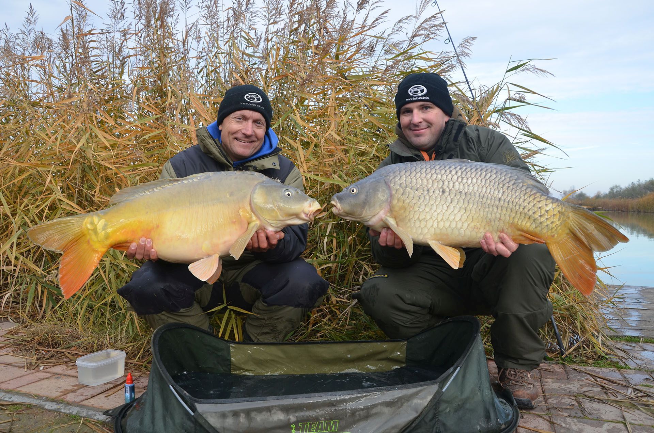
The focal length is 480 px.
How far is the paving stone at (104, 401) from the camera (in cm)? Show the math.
Edge pixels: (79, 403), (123, 391)
True span ≈ 16.5 cm
Span in pixels = sqrt((123 - 79)^2 + (403 - 391)^2) = 46 px
Distance from the camera = focal length * true span / span in pixels = 480 * 16.5 / 46 = 172.2 cm
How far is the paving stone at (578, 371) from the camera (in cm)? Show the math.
Edge pixels: (568, 366), (589, 378)
True span ≈ 10.1 cm
Span in pixels = sqrt((589 - 568)^2 + (378 - 366)^2) = 24 px
Distance from the camera = focal length * true span / span in pixels = 480 * 10.1 / 24 = 202.0 cm
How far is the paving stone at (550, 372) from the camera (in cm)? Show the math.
Edge pixels: (537, 369), (565, 371)
True span ≈ 11.8 cm
Span in pixels = sqrt((565 - 537)^2 + (371 - 369)^2) = 28 px
Distance from the camera = focal length * true span / span in pixels = 480 * 11.8 / 28 = 202.3 cm
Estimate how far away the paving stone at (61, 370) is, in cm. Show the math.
Edge pixels: (41, 371), (77, 376)
True span ≈ 15.6 cm
Span in pixels = sqrt((77 - 41)^2 + (376 - 371)^2) = 36 px
Distance from the camera = focal length * true span / span in pixels = 480 * 15.6 / 36 = 208.0 cm
